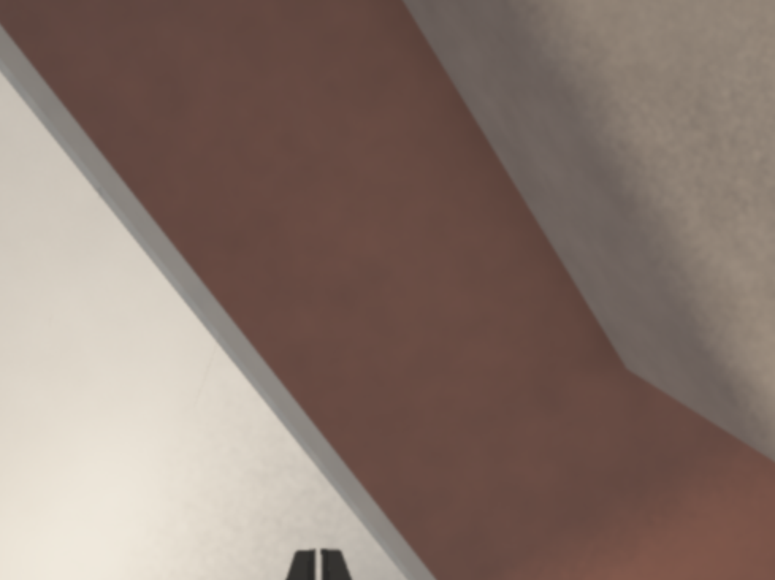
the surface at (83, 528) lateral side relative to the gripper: left
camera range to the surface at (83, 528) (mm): 225
